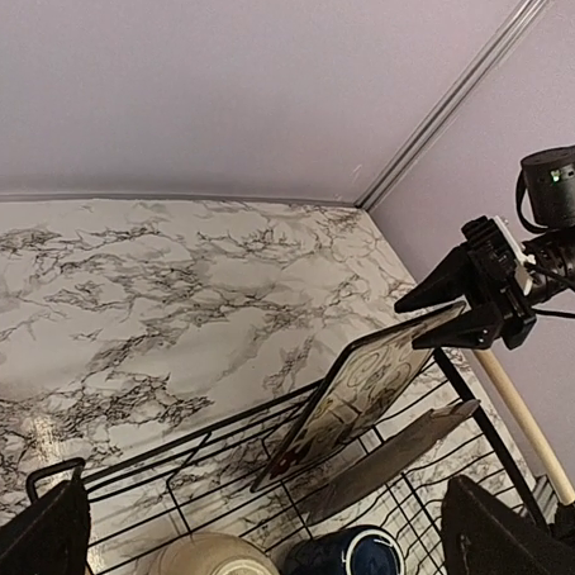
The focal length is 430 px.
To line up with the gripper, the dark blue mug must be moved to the left in this image.
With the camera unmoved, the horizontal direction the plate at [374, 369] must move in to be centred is left.
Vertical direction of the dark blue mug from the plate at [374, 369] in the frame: down
